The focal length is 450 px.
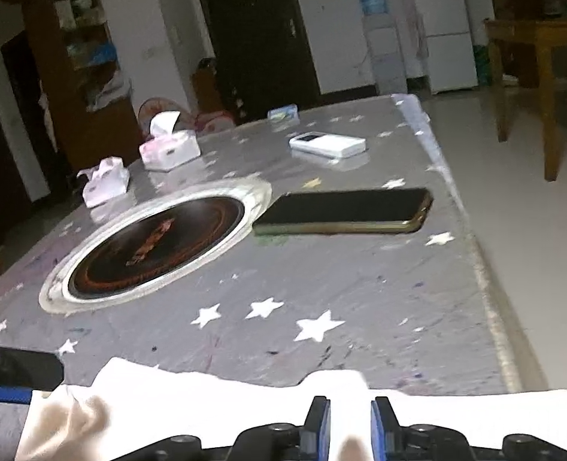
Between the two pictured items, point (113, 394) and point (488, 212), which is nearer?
point (113, 394)

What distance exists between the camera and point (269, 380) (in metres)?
0.24

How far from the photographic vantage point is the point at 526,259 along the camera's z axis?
1368 millimetres

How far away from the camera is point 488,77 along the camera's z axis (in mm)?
4056

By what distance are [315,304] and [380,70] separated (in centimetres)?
462.1

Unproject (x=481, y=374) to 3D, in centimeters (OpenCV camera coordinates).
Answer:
(10.0, 7.2, 20.1)

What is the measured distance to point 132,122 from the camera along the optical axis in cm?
414.2

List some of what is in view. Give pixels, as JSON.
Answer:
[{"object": "cream cloth", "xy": [64, 422]}]

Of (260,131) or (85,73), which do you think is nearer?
(260,131)

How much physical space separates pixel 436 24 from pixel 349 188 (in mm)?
4140

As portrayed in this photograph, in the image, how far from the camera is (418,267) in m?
0.30

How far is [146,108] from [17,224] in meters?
1.89

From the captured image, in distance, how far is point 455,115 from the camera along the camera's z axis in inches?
128.50

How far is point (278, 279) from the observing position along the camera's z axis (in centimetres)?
34.6

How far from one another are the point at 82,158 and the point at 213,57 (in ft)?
6.09

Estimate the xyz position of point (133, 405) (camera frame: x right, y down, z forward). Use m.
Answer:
(-0.092, 0.100, 0.241)

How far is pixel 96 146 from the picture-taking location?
3.72 metres

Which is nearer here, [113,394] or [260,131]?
[113,394]
